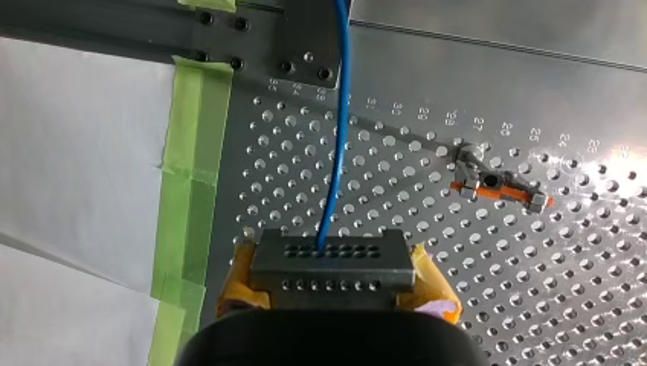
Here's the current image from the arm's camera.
Operator: Need depth of the grey metal connector seen at x=331, y=264 from the camera. (Unit: centimeters) Reply in plain English.
Robot: In this image, the depth of the grey metal connector seen at x=331, y=264 is roughly 11.9 cm.
Operator: Need depth of the surface at x=281, y=54 from the camera. (Unit: centimeters) Reply in plain English.
Robot: In this image, the depth of the surface at x=281, y=54 is roughly 35.5 cm.
Operator: Need depth of the surface at x=382, y=142 from the camera. (Unit: centimeters) Reply in plain English.
Robot: In this image, the depth of the surface at x=382, y=142 is roughly 35.5 cm.
Operator: Need depth of the orange-tipped clip seen at x=495, y=185 from the camera. (Unit: centimeters) Reply in plain English.
Robot: In this image, the depth of the orange-tipped clip seen at x=495, y=185 is roughly 20.1 cm.
Operator: Need depth of the surface at x=418, y=23 from the camera. (Unit: centimeters) Reply in plain English.
Robot: In this image, the depth of the surface at x=418, y=23 is roughly 33.4 cm.
